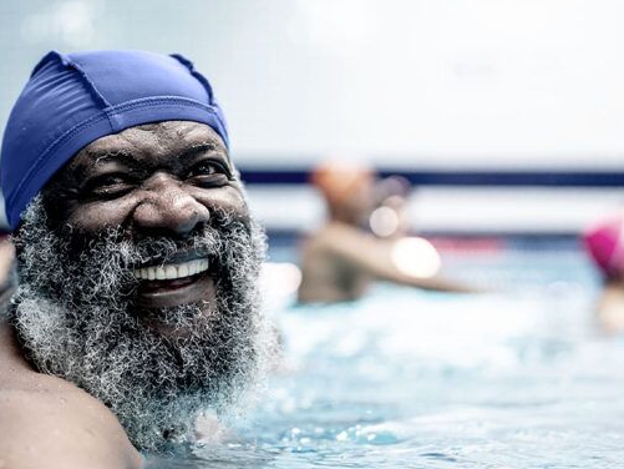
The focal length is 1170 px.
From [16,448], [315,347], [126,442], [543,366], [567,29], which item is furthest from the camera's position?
[567,29]

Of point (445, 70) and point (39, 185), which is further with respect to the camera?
point (445, 70)

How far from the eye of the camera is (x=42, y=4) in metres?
11.2

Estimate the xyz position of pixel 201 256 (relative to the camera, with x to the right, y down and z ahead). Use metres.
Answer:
(-0.20, 0.04, 2.14)

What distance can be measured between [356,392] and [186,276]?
178cm

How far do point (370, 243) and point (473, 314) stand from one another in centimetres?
74

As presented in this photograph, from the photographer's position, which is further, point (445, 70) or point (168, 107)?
point (445, 70)

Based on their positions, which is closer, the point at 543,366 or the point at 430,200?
the point at 543,366

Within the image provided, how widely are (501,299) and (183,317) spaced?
5.82 m

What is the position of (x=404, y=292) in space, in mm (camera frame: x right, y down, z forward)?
(655, 415, 8442)

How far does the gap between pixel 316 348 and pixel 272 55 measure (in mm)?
6127

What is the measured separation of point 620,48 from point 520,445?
9054 mm

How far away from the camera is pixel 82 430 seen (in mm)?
1696

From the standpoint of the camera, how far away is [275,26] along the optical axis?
36.8ft

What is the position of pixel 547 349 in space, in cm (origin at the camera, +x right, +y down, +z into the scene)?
(104, 51, 526)

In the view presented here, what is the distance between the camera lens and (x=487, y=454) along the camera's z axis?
255 cm

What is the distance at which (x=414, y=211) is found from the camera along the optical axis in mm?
11394

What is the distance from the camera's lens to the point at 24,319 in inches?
83.9

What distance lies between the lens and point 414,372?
451cm

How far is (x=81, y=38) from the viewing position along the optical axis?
11175 millimetres

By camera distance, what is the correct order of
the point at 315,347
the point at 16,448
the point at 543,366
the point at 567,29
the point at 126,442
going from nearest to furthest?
1. the point at 16,448
2. the point at 126,442
3. the point at 543,366
4. the point at 315,347
5. the point at 567,29

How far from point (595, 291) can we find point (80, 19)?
18.3 ft

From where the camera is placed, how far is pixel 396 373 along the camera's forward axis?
4.45 m
